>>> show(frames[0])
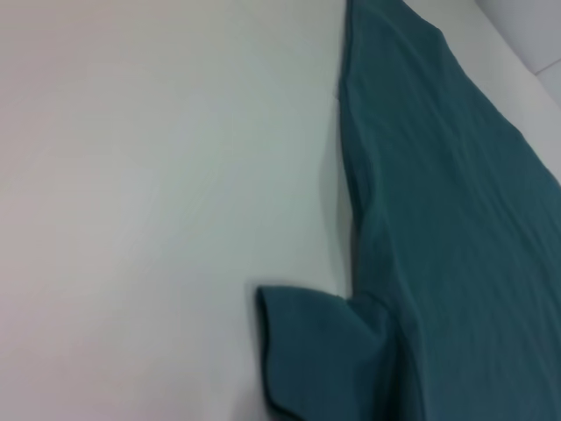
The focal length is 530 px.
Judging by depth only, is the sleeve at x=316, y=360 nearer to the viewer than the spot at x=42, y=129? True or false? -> False.
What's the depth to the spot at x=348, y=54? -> Looking through the camera, the spot at x=348, y=54 is about 0.435 metres away.
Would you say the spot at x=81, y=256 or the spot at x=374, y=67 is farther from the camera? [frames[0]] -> Checking the spot at x=81, y=256 against the spot at x=374, y=67, the farther from the camera turns out to be the spot at x=374, y=67.
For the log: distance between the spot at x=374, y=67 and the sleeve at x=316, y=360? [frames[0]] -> The distance from the spot at x=374, y=67 to the sleeve at x=316, y=360 is 0.290 metres.
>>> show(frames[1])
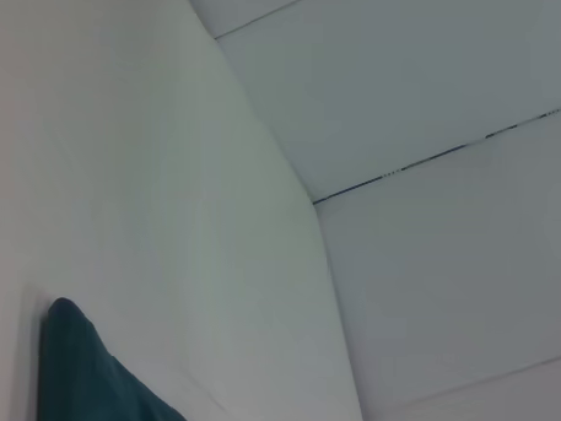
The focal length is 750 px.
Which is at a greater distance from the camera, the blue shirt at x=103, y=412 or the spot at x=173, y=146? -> Between the blue shirt at x=103, y=412 and the spot at x=173, y=146, the object deeper in the scene is the spot at x=173, y=146.
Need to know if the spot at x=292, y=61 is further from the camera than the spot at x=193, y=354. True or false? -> True.
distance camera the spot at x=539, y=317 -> The spot at x=539, y=317 appears at a camera distance of 0.960 metres.
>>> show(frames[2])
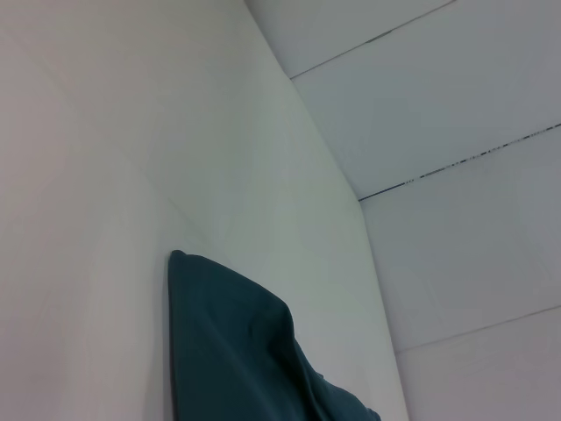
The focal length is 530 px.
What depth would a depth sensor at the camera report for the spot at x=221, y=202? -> From where the picture was taken, the spot at x=221, y=202 is about 0.484 metres away.
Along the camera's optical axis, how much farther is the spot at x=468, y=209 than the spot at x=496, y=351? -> The depth offset of the spot at x=468, y=209 relative to the spot at x=496, y=351 is 0.171 metres.
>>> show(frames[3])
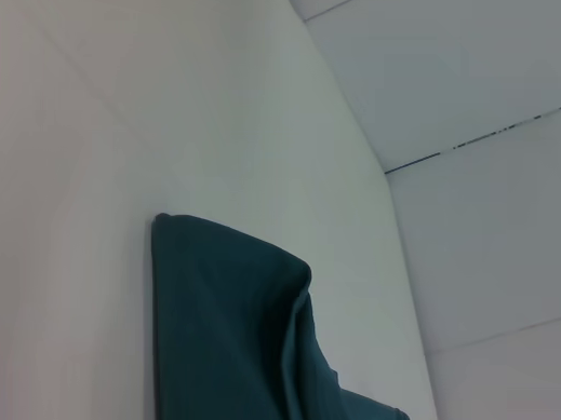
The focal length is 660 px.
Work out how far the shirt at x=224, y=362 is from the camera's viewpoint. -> The shirt at x=224, y=362 sits 0.341 metres from the camera.
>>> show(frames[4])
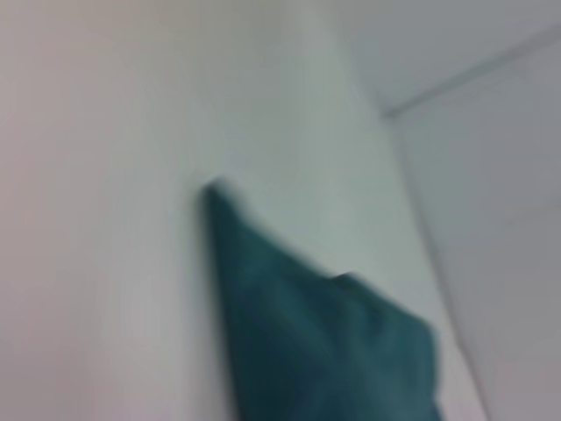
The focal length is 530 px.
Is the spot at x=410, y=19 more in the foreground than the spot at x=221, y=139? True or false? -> False.
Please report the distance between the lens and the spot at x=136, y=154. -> The spot at x=136, y=154 appears at a camera distance of 0.307 metres.
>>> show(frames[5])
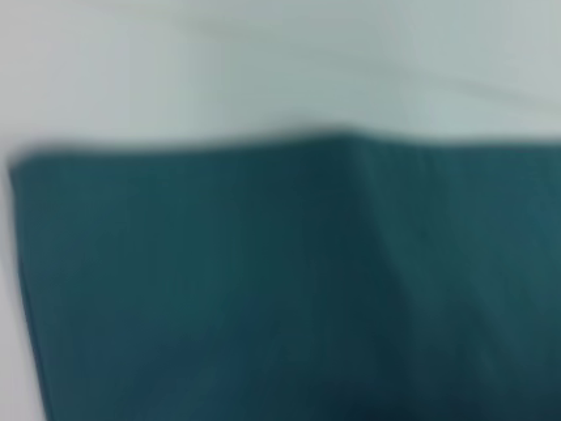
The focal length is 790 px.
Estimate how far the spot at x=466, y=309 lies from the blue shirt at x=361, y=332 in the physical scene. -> Straight-line distance, the blue shirt at x=361, y=332 to the spot at x=466, y=309: 0.056 metres.
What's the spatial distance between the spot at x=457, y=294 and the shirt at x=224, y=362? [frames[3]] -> The distance from the spot at x=457, y=294 to the shirt at x=224, y=362 is 0.750 metres.
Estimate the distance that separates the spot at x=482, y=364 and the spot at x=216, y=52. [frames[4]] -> Between the spot at x=482, y=364 and the spot at x=216, y=52, the distance is 0.693 metres.
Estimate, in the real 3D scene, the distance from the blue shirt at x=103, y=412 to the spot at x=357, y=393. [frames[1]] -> Going straight from the blue shirt at x=103, y=412 to the spot at x=357, y=393 covers 0.717 metres.
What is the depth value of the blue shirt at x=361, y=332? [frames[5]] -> The blue shirt at x=361, y=332 has a depth from the camera of 0.308 metres.
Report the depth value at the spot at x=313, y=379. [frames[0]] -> The spot at x=313, y=379 has a depth from the camera of 0.247 metres.
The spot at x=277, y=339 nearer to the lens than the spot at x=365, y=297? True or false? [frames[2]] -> True.
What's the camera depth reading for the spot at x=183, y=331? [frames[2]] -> Along the camera's viewing axis, the spot at x=183, y=331 is 0.340 metres out.
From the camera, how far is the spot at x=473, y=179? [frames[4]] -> From the lens, the spot at x=473, y=179 is about 1.042 metres away.
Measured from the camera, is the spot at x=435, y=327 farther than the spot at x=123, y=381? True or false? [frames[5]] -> True.
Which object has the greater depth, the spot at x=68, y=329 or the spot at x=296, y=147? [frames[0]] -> Of the two, the spot at x=68, y=329 and the spot at x=296, y=147, the farther is the spot at x=296, y=147.
